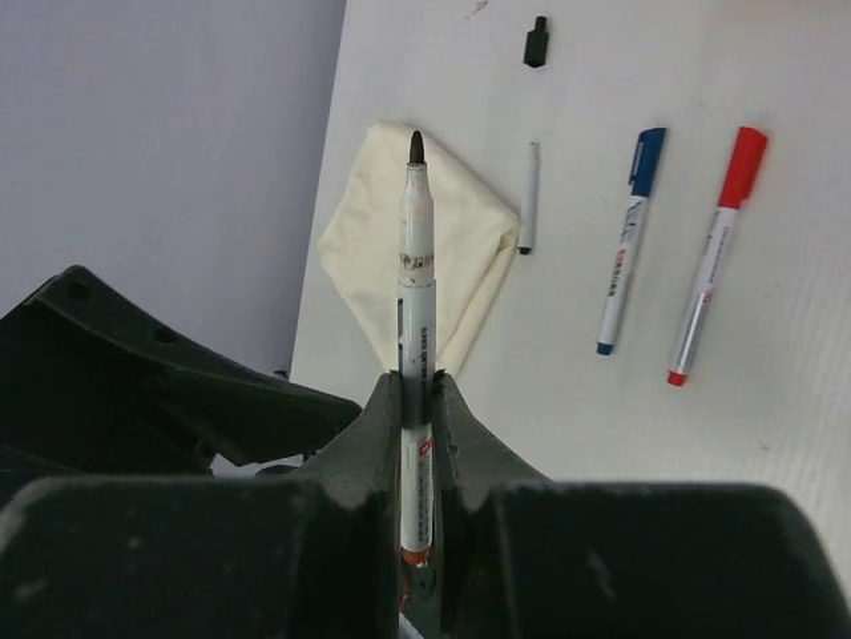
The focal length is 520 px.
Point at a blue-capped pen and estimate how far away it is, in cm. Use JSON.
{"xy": [652, 140], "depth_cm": 30.6}
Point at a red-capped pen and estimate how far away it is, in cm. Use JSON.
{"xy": [749, 149], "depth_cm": 26.3}
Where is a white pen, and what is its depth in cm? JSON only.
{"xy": [418, 293], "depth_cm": 12.7}
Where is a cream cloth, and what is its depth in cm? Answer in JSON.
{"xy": [476, 229], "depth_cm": 40.9}
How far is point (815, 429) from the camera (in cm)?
24.2
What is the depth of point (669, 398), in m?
0.30
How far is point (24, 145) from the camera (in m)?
0.54
